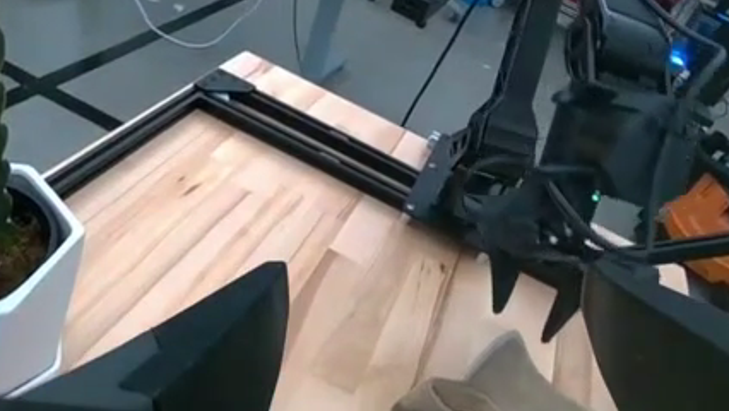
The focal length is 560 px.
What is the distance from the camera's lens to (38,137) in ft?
5.962

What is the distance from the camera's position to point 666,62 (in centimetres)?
41.6

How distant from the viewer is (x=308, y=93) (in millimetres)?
854

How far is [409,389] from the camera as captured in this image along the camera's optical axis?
0.529m

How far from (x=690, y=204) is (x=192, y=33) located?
7.740ft

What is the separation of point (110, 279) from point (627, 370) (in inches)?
20.12

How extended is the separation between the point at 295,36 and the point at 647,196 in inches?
105.42

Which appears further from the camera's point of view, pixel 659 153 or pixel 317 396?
pixel 317 396

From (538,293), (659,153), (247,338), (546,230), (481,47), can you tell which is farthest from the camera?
(481,47)

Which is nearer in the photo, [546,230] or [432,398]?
[546,230]

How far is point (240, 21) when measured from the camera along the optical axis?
9.194 ft

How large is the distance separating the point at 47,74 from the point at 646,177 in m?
2.216

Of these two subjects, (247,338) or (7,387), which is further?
(7,387)

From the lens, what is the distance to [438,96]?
9.510 ft

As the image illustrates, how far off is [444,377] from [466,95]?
2635 mm

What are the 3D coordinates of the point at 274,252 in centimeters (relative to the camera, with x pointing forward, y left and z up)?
(60.4, 9.6, -5.0)

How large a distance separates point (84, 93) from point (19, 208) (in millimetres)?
1881

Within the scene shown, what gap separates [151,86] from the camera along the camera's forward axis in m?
2.194

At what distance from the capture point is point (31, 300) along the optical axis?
34.3cm

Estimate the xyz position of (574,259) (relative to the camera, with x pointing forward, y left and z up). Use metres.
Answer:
(0.444, -0.171, -0.044)

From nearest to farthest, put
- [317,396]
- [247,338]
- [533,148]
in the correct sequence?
1. [247,338]
2. [317,396]
3. [533,148]

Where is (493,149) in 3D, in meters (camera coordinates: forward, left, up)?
(0.615, -0.145, 0.062)

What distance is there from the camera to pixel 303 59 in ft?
8.424
